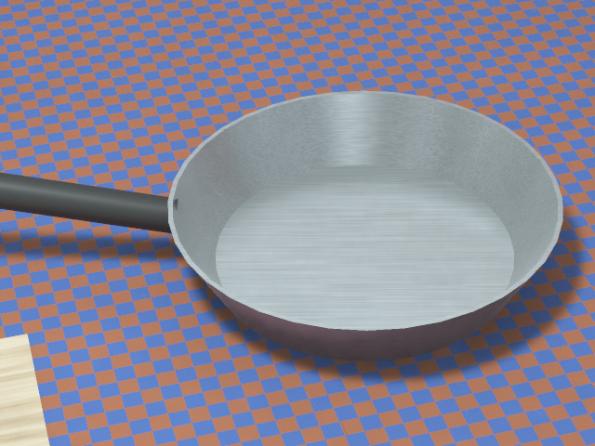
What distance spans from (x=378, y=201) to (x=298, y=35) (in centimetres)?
21.7

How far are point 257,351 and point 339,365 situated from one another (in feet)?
0.164

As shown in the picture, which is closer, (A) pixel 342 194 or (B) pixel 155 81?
(A) pixel 342 194

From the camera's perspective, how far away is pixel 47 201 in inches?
41.03

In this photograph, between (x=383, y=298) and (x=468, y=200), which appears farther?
(x=468, y=200)

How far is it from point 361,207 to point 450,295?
0.102 metres

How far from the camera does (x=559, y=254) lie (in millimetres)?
1075

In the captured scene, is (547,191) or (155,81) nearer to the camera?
(547,191)

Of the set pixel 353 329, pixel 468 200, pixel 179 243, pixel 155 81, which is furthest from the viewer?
pixel 155 81

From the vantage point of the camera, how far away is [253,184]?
1.123m

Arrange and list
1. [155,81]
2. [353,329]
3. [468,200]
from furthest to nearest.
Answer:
[155,81] > [468,200] > [353,329]

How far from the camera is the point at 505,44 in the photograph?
127.0 cm

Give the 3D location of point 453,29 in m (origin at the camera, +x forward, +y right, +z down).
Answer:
(1.288, 0.116, -0.145)

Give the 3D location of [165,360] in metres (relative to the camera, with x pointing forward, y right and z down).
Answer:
(1.005, -0.077, 0.080)

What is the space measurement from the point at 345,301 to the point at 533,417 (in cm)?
14.2

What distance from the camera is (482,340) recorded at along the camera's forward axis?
1013 millimetres

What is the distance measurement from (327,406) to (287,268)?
12.0 centimetres

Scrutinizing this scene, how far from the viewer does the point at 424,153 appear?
44.79 inches

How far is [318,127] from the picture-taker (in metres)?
1.141

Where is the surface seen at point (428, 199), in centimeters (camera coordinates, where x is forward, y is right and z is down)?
(111.6, 8.5, -1.5)

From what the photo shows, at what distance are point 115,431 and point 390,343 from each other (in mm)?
162

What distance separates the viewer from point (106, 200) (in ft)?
3.431

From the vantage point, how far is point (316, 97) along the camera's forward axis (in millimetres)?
1139
